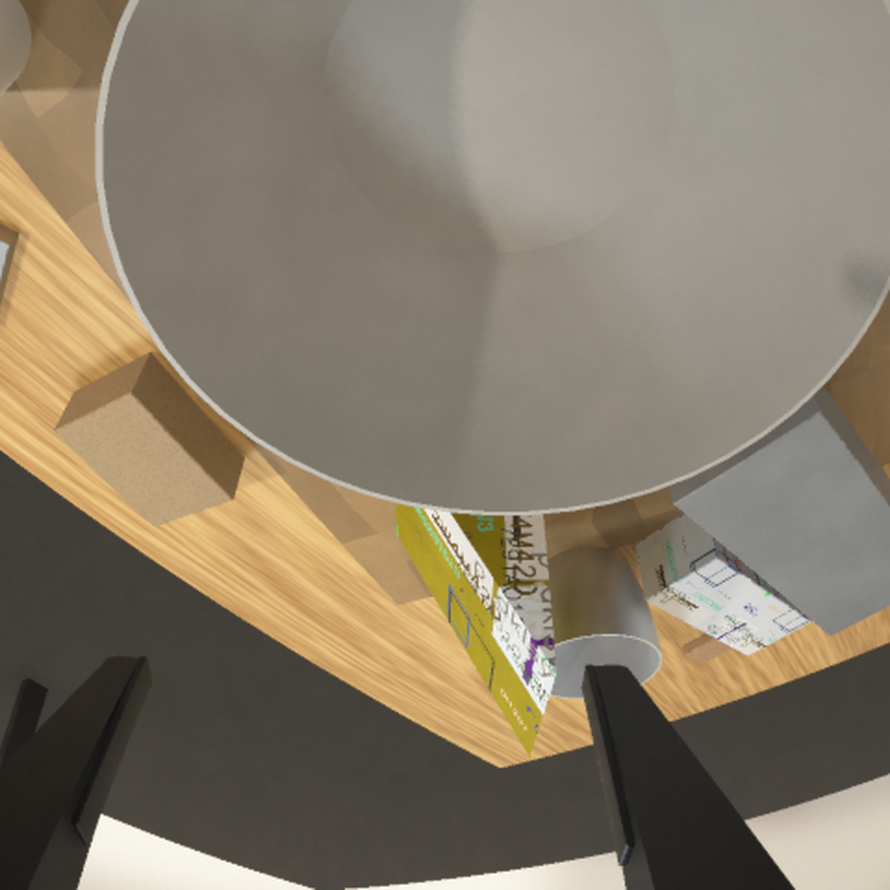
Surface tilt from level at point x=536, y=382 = 67°
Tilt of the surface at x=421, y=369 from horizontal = 66°
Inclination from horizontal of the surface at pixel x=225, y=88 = 61°
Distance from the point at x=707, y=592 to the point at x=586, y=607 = 8.1 cm
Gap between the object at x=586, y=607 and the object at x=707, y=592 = 0.4 cm
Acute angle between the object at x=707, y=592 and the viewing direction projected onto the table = 52°
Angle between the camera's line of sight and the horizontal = 45°
